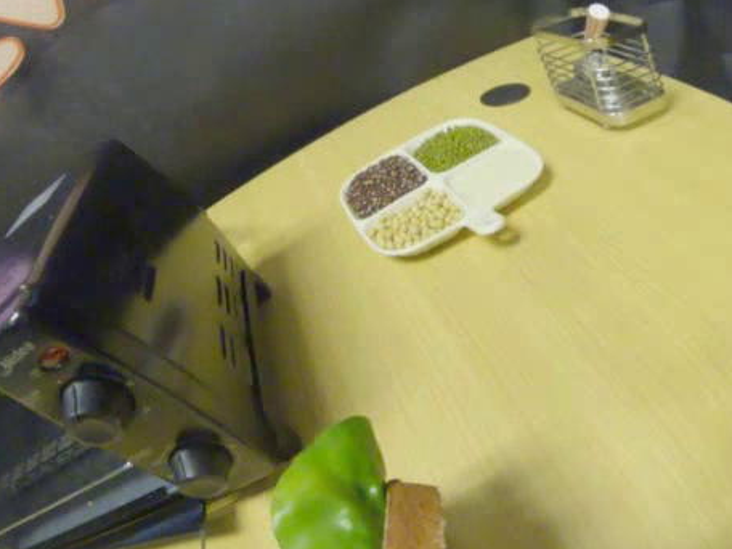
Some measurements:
1. Pick the farther one: the spot at (309, 268) or the bench at (703, 411). Tell me briefly.
the spot at (309, 268)
2. Estimate how far from the lens the spot at (527, 439) is. Tell me briefly.
Close to 25.0 cm.
3. Could you estimate how far the spot at (309, 342) is from the camera? Tell me briefly.
37.1 cm from the camera.
